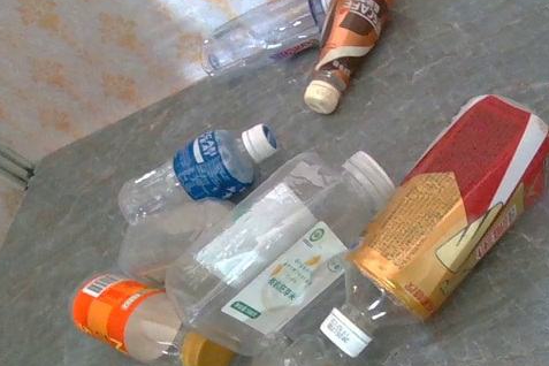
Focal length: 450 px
Is the red-and-gold bottle @ (x=458, y=225) more than 9 centimetres wide, edge to edge? -> no
